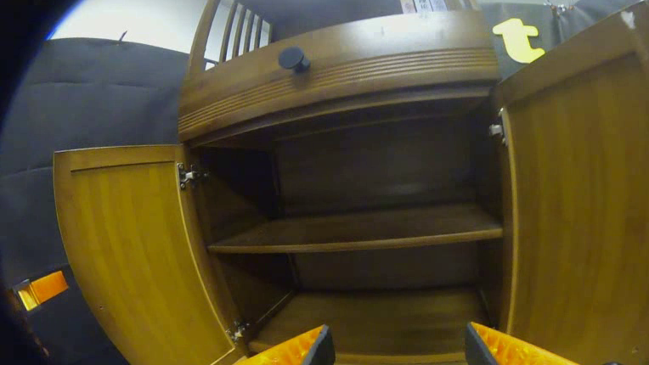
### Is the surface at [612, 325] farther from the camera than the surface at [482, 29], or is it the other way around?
The surface at [482, 29]

